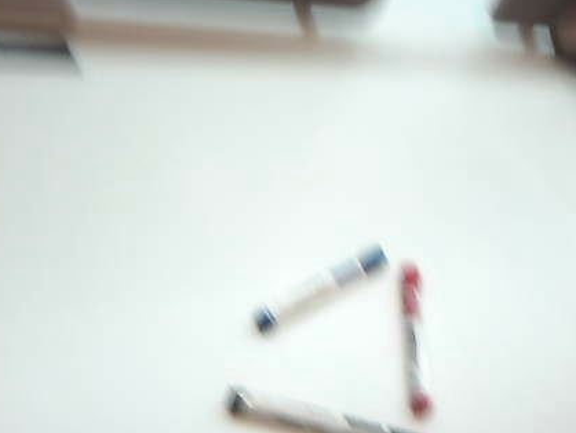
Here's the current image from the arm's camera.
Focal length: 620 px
**Let me know the depth of pixel (x=208, y=432).
(A) 86cm
(B) 183cm
(C) 40cm**
(C)

**For pixel (x=98, y=367) and pixel (x=520, y=10), which is farther from the camera?
(A) pixel (x=98, y=367)
(B) pixel (x=520, y=10)**
(B)

**Check whether pixel (x=208, y=247) lies at a greater depth than pixel (x=8, y=308).
(A) Yes
(B) No**
(A)

**Range to pixel (x=303, y=284)?
(A) 52cm
(B) 28cm**
(A)

**Tell me the distance from the camera to pixel (x=500, y=178).
(A) 47cm
(B) 71cm**
(B)

